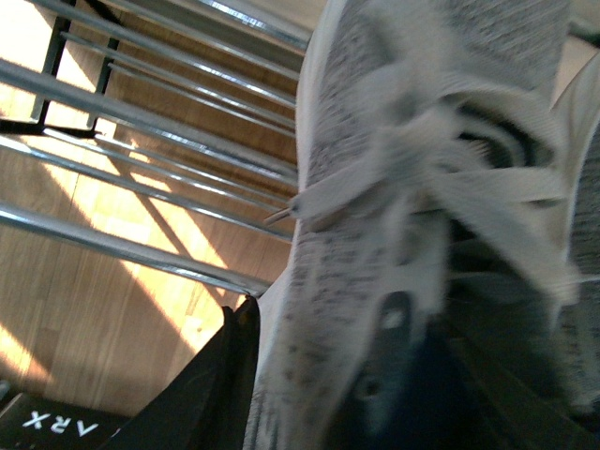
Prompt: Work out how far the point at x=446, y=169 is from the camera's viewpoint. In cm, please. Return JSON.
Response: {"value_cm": 8.5}

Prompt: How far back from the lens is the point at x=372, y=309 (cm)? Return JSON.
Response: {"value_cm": 8.4}

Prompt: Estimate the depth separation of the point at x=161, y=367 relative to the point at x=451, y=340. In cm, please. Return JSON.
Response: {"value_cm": 61.2}

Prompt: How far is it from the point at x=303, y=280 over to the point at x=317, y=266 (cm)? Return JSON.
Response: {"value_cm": 0.5}

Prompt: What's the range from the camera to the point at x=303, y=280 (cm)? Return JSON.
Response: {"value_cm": 9.3}

